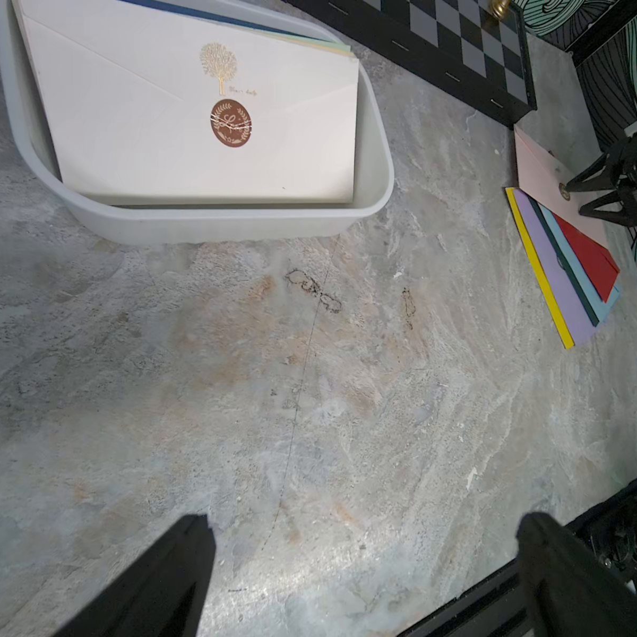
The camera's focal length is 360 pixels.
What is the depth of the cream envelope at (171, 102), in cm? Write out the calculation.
Real size ≈ 20.9 cm
Edges: (43, 102), (355, 102)
Size in the image = 355 − 43 = 312 px
Distance from the camera = focal length × real size / size in the image = 360 × 20.9 / 312 = 24.1 cm
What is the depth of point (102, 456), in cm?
22.3
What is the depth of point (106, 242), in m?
0.248
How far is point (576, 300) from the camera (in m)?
0.519
